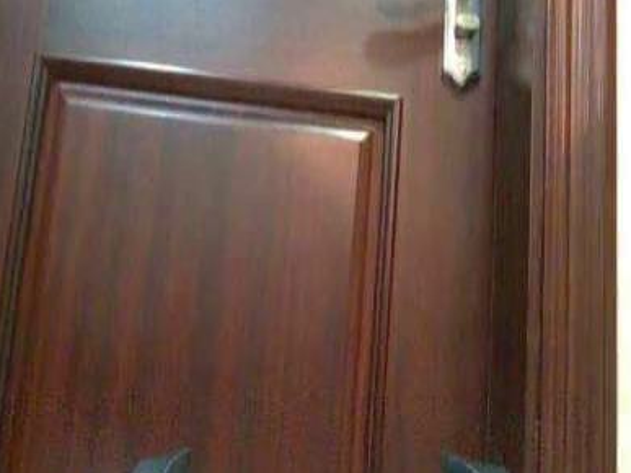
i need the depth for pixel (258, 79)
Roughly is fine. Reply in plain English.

Somewhere near 63 centimetres.

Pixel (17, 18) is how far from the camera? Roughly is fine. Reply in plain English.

That's 63 centimetres.

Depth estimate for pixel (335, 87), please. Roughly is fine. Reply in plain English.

It's about 64 centimetres away.

